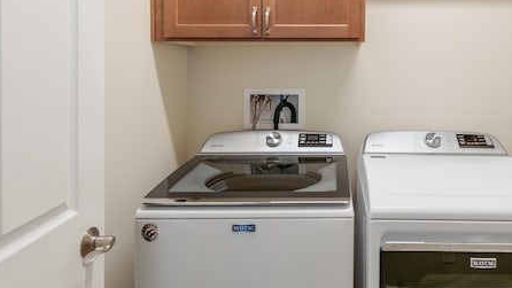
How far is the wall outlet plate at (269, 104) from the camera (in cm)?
215.6
